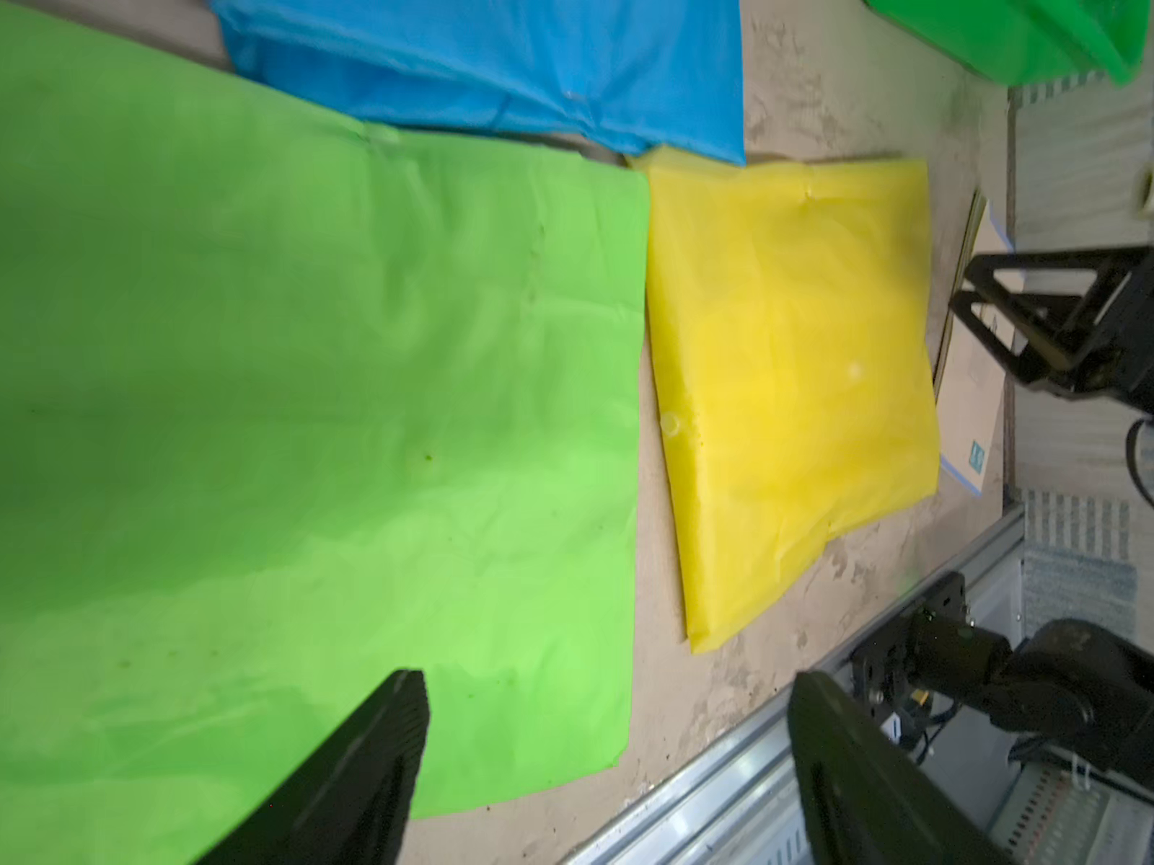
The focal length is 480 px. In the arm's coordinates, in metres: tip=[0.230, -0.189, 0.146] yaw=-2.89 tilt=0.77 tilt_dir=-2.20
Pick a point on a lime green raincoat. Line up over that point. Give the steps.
Lime green raincoat: at (280, 373)
Going straight down, the gripper lands at: (457, 568)
Gap right in the image ~ -0.052 m
Gap up in the image ~ 0.065 m
Image right, in the arm's axes = (cos(yaw), sin(yaw)) = (cos(-2.89), sin(-2.89)) = (-0.969, -0.249)
Image up, in the arm's axes = (-sin(yaw), cos(yaw)) = (0.249, -0.969)
Move = gap right * image right + gap up * image up = -0.052 * (-0.969, -0.249) + 0.065 * (0.249, -0.969) = (0.067, -0.050) m
New position = tip + move = (0.230, -0.189) + (0.067, -0.050) = (0.297, -0.239) m
Distance to move = sqrt(0.067**2 + (-0.050)**2) = 0.084 m
Lined up to begin with (within 0.02 m)? 0.084 >= 0.02, so no
